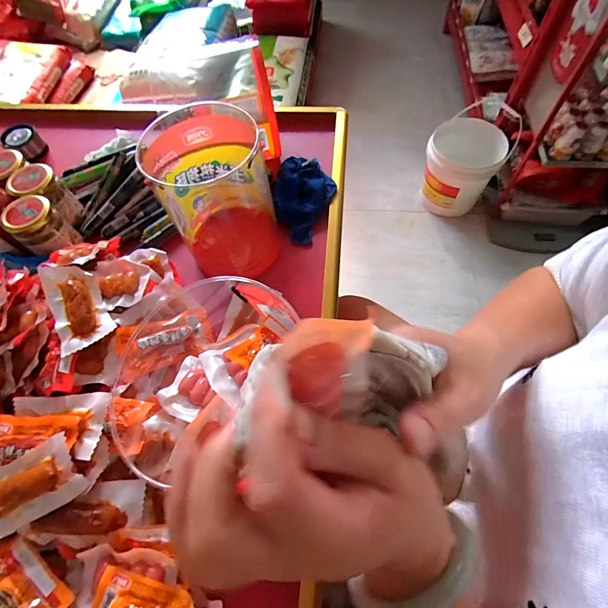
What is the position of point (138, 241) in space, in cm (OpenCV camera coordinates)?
(-26.6, -10.0, 56.0)

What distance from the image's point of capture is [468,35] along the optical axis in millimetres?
1762

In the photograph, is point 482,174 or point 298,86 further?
point 298,86

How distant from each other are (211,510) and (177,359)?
33.0cm

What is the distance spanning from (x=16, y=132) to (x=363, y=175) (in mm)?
1199

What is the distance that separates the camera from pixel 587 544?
19.4cm

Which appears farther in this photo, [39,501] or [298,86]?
[298,86]

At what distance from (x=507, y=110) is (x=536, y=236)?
1.545ft

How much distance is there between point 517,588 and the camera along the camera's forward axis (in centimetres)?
21.9

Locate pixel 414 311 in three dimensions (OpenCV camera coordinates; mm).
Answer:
(404, 26, 1268)

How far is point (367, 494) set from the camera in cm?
13.8

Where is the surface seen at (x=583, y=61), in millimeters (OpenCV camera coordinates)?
(741, -642, 923)

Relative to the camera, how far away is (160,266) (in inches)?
19.11

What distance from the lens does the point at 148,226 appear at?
55.2 cm

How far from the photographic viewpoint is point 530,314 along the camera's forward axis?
0.993 ft

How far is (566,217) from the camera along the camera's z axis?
4.270 ft

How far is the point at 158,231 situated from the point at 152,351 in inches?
8.76

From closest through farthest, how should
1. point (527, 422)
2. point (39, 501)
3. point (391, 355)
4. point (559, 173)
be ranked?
point (391, 355), point (527, 422), point (39, 501), point (559, 173)

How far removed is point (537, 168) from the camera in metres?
1.225

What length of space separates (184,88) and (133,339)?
136.6 centimetres

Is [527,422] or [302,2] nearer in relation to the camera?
[527,422]

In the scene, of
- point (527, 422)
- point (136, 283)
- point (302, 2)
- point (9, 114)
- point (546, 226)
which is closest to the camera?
point (527, 422)

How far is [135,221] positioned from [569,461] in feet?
1.984
